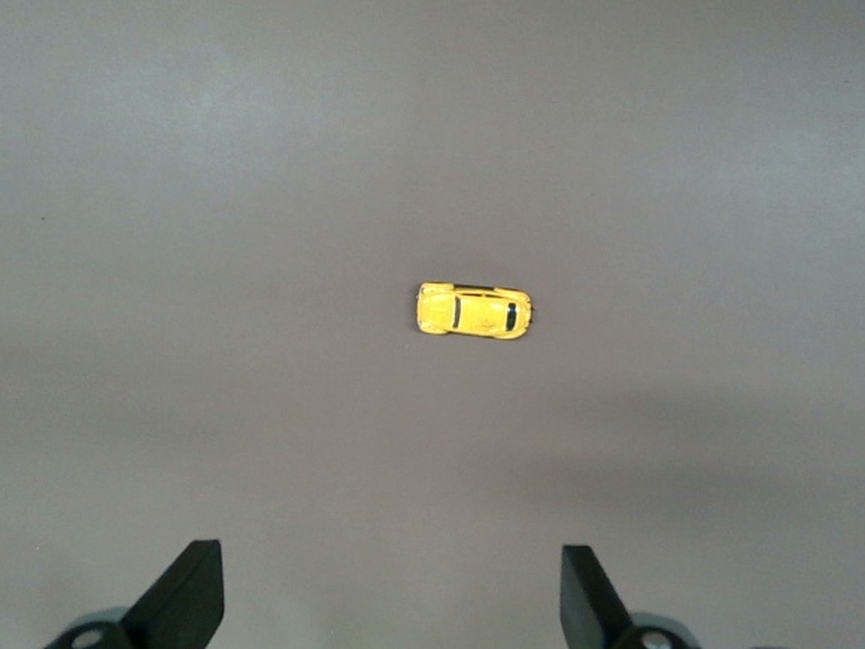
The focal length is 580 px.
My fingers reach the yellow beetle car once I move 2.8 inches to the right, 1.9 inches up and 14.3 inches forward.
